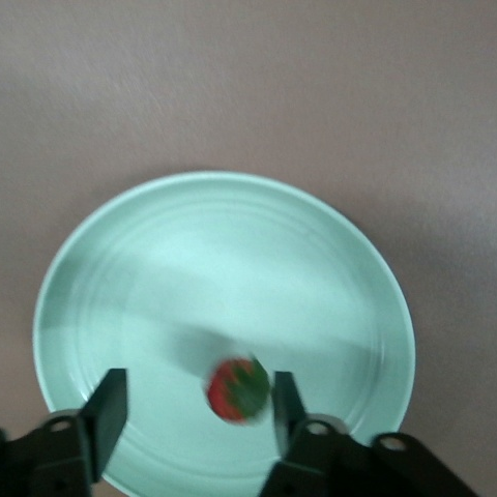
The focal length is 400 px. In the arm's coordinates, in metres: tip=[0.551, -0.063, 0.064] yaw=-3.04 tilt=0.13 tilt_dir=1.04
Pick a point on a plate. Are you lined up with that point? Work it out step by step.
Plate: pixel (98, 269)
Spot straight below the gripper: (215, 341)
Error right in the picture ≈ -0.062 m
Error up in the picture ≈ 0.044 m
Picture right, in the arm's axes = (cos(yaw), sin(yaw)) = (cos(-3.04), sin(-3.04)) = (-0.995, -0.101)
Picture up, in the arm's axes = (-sin(yaw), cos(yaw)) = (0.101, -0.995)
Move = error right × picture right + error up × picture up = -0.062 × (-0.995, -0.101) + 0.044 × (0.101, -0.995) = (0.066, -0.038) m
New position = tip + move = (0.551, -0.063) + (0.066, -0.038) = (0.617, -0.101) m
Distance to move = √(0.066² + (-0.038)²) = 0.076 m
Lined up (within 0.02 m)? 0.076 ≥ 0.02, so no
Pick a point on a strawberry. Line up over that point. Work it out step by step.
Strawberry: pixel (237, 389)
Spot straight below the gripper: (215, 341)
Error right in the picture ≈ 0.014 m
Error up in the picture ≈ -0.014 m
Picture right, in the arm's axes = (cos(yaw), sin(yaw)) = (cos(-3.04), sin(-3.04)) = (-0.995, -0.101)
Picture up, in the arm's axes = (-sin(yaw), cos(yaw)) = (0.101, -0.995)
Move = error right × picture right + error up × picture up = 0.014 × (-0.995, -0.101) + (-0.014) × (0.101, -0.995) = (-0.015, 0.013) m
New position = tip + move = (0.551, -0.063) + (-0.015, 0.013) = (0.536, -0.050) m
Distance to move = √((-0.015)² + 0.013²) = 0.01985 m
Already lined up (within 0.02 m)? 0.01985 < 0.02, so yes
